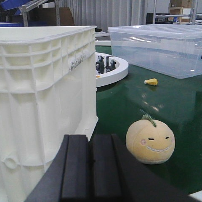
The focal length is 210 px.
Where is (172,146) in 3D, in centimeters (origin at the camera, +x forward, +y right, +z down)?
(35.2, 11.7, 7.4)

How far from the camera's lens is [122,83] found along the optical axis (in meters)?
0.79

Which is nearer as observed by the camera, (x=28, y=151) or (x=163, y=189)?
(x=163, y=189)

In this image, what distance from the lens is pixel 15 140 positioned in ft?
0.79

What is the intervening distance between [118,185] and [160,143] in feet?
0.91

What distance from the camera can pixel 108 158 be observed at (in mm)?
94

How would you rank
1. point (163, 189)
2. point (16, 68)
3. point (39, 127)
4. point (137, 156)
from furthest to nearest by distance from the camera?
point (137, 156), point (39, 127), point (16, 68), point (163, 189)

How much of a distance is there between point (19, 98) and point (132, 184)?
178 mm

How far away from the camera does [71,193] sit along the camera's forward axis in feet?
0.24

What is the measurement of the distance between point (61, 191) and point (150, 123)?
30.2 cm

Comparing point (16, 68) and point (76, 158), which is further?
point (16, 68)

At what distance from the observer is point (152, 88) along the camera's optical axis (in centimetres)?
73.2

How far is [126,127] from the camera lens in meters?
0.48

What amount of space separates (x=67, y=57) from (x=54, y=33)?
21.5 centimetres

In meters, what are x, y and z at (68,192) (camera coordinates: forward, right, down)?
(0.074, -0.012, 0.032)

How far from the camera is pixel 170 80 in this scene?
32.46 inches

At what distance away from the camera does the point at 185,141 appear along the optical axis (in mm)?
437
